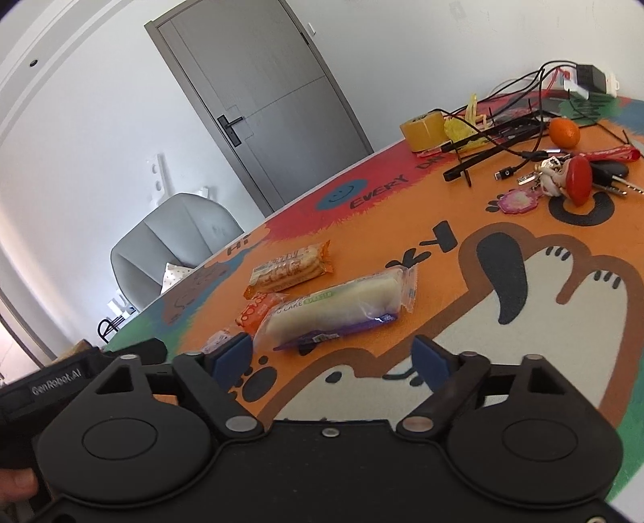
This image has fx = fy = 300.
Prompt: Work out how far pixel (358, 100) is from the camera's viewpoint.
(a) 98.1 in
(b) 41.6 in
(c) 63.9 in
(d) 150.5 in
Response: c

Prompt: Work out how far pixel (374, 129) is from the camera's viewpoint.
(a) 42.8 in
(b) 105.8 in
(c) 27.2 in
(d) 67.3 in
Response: d

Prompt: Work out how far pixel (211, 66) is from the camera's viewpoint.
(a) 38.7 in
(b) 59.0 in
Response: b

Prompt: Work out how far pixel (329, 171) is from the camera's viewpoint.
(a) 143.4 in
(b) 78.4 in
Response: b

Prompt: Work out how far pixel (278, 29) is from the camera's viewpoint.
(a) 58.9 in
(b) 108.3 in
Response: a

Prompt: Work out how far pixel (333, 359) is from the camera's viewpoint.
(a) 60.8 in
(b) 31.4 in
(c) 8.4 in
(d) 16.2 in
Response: c

